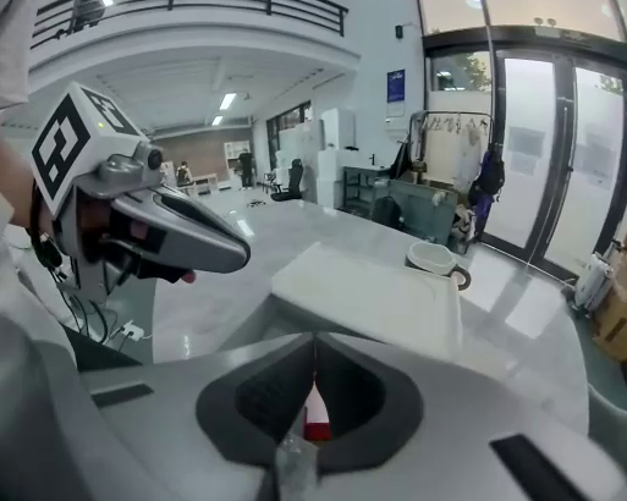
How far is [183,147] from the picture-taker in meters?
4.347

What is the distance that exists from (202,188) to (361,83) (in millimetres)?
5227

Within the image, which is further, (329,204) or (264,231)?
(329,204)

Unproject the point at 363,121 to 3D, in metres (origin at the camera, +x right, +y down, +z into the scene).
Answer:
(0.813, -2.082, 2.540)

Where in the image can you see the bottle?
(314,408)

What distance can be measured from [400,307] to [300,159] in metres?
3.922

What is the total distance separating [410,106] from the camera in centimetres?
189.0

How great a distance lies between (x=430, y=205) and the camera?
1813mm

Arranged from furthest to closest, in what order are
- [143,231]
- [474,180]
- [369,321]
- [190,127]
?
[190,127], [474,180], [369,321], [143,231]

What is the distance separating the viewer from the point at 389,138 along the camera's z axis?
2304 mm

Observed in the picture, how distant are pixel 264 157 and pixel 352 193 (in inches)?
155.72

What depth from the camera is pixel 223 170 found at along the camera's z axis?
5.227 metres

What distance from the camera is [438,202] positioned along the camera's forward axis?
165.9 cm

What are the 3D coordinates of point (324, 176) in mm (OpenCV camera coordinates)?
(195, -1307, 3106)

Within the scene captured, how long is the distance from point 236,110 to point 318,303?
6.568 m

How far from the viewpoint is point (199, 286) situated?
1.192ft

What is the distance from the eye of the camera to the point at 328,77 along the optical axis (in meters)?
2.630

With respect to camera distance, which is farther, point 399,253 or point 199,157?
point 199,157
